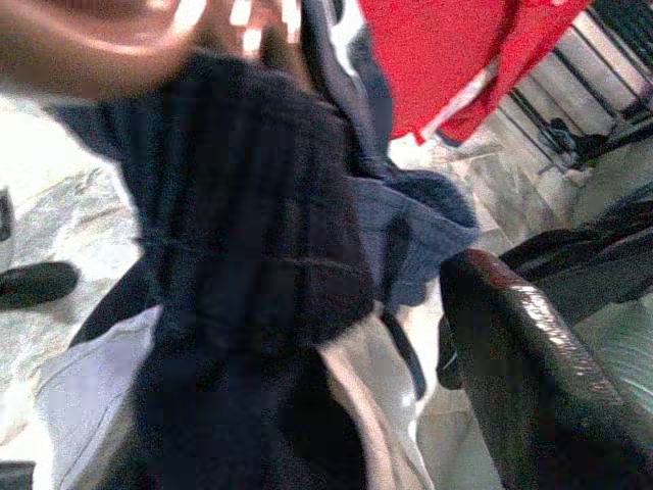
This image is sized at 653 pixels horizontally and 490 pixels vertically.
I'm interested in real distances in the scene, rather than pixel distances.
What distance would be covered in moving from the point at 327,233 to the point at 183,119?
1.09 inches

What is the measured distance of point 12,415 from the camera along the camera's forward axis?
1.916ft

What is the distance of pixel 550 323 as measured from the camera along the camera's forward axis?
64mm

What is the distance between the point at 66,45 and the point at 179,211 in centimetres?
2.9

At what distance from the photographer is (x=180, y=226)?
6.1 cm

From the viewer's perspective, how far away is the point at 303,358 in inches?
2.38

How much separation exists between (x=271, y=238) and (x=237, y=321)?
1.3 centimetres

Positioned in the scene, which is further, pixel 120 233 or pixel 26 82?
pixel 120 233

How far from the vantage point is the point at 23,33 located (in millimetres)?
57

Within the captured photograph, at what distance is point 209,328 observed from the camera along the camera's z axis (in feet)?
0.20

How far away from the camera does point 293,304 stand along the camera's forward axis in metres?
0.06

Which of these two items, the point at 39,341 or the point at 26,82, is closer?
the point at 26,82

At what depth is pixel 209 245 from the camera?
0.06 metres

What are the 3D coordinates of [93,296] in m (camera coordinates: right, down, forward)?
(-0.391, 0.095, 0.684)

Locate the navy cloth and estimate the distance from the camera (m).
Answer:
(245,255), 0.059 m

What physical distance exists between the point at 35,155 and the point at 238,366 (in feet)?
2.79

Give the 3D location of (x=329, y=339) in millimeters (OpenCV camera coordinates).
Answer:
(0, 15, 63)
